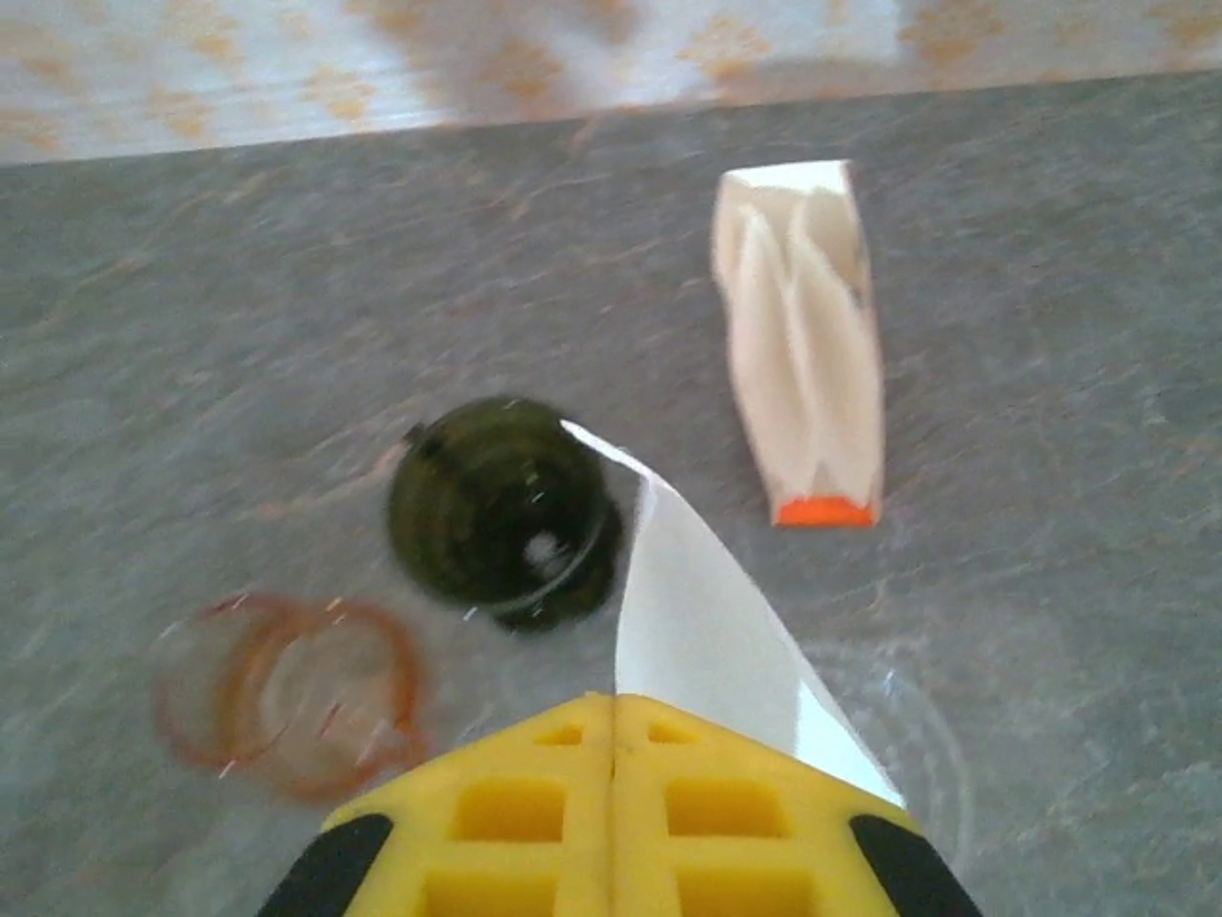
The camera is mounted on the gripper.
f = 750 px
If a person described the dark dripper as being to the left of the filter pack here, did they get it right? yes
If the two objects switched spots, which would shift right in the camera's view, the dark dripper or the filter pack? the dark dripper
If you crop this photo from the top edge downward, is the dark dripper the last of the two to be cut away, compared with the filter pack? yes
